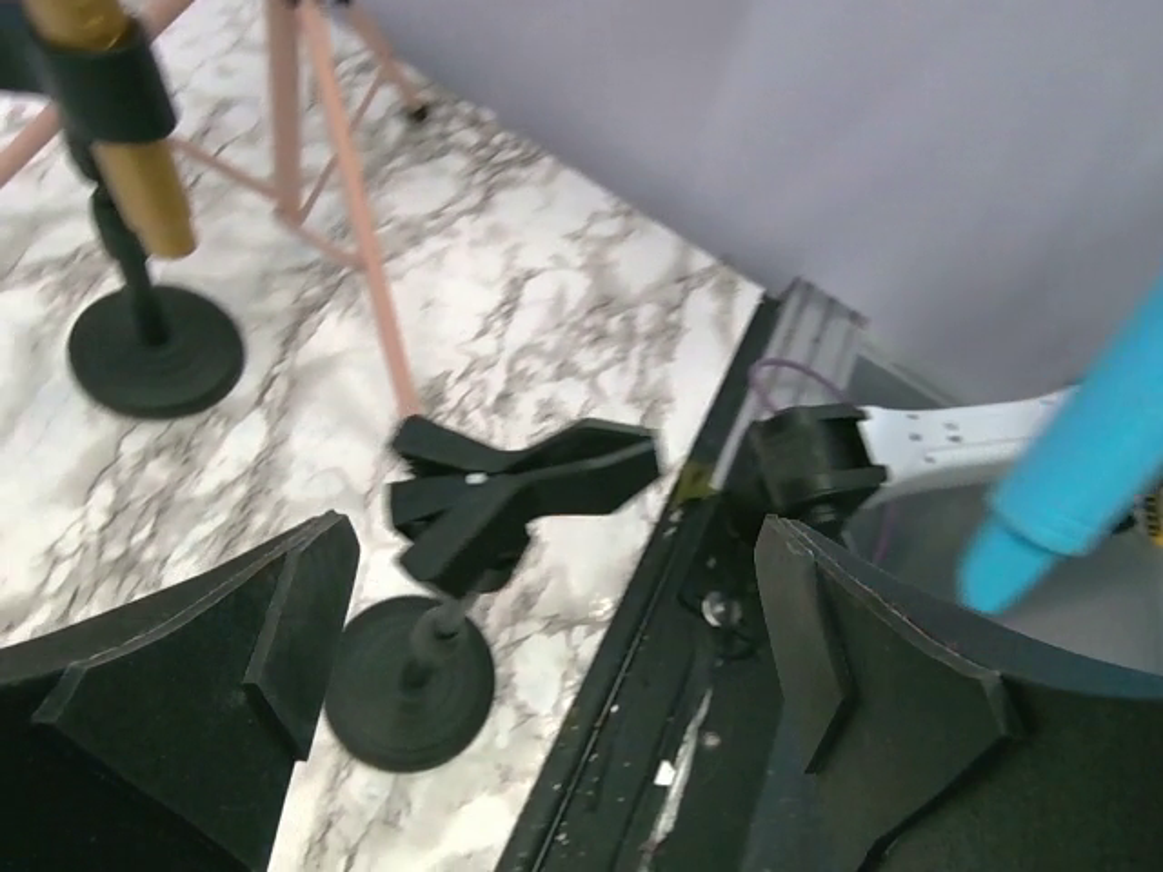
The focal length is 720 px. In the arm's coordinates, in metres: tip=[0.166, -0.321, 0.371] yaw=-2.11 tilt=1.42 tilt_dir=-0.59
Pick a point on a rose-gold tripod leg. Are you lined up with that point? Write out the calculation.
Rose-gold tripod leg: at (317, 37)
Going straight down, the gripper lands at: (396, 753)
Gap right in the picture: about -0.109 m
Gap up in the picture: about 0.334 m
Picture right, in the arm's axes = (cos(yaw), sin(yaw)) = (cos(-2.11), sin(-2.11)) = (-0.513, -0.858)
Picture up, in the arm's axes = (-sin(yaw), cos(yaw)) = (0.858, -0.513)
Move = gap right * picture right + gap up * picture up = -0.109 * (-0.513, -0.858) + 0.334 * (0.858, -0.513) = (0.342, -0.078) m
Goal = tip + move = (0.166, -0.321) + (0.342, -0.078) = (0.508, -0.399) m
Length of the move = sqrt(0.342^2 + (-0.078)^2) = 0.351 m
Lined up (within 0.02 m)? 0.351 >= 0.02, so no
